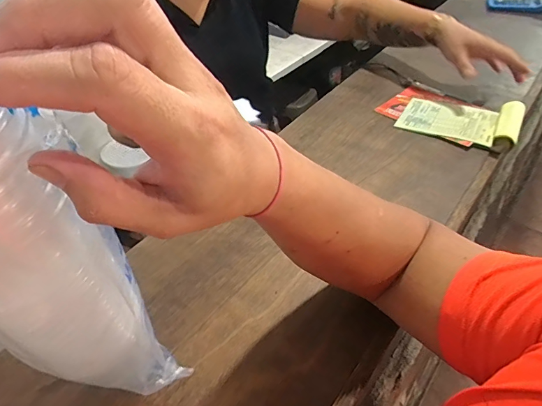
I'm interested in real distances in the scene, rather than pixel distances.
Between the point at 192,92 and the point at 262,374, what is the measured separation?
304 mm

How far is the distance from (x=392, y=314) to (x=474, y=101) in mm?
507

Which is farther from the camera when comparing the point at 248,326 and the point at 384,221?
the point at 248,326

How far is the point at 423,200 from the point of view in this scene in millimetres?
541

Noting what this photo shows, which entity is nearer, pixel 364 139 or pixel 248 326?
pixel 248 326

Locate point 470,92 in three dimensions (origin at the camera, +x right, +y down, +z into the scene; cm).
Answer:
(36.2, -20.1, 72.4)

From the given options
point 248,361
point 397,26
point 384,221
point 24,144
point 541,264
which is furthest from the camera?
point 397,26

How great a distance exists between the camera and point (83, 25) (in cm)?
13.2

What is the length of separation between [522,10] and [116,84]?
4.039 feet

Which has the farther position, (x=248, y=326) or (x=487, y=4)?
(x=487, y=4)

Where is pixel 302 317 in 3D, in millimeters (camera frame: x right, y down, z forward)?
(32, 117, 409)

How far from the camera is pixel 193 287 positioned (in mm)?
465

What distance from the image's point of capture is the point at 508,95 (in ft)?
2.34

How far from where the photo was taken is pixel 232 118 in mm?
185

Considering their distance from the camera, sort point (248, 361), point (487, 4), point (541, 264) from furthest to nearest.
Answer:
point (487, 4)
point (248, 361)
point (541, 264)

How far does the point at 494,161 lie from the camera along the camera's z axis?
23.42 inches

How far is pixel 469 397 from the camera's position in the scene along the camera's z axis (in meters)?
0.27

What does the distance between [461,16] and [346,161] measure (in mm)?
791

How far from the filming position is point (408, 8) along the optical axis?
732 mm

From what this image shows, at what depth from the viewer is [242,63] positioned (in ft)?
3.31

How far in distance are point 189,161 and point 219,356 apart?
11.49 inches

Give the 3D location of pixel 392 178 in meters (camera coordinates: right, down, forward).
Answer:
(0.174, -0.036, 0.574)

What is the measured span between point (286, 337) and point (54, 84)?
33.6 cm
